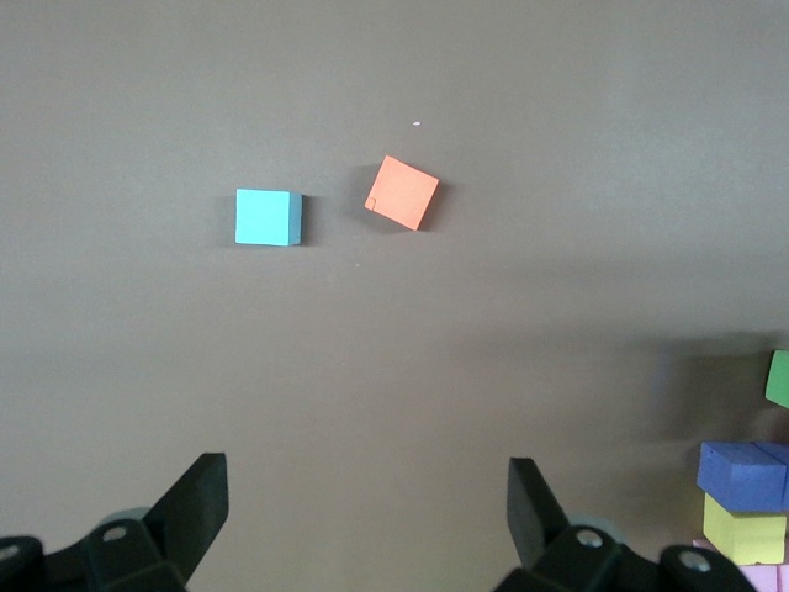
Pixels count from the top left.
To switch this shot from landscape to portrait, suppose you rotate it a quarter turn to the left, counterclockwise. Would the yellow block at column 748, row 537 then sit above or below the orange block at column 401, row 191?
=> Above.
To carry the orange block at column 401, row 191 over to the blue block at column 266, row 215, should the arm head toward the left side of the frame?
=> Yes.
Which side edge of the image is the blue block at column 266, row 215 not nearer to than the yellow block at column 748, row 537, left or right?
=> Right.
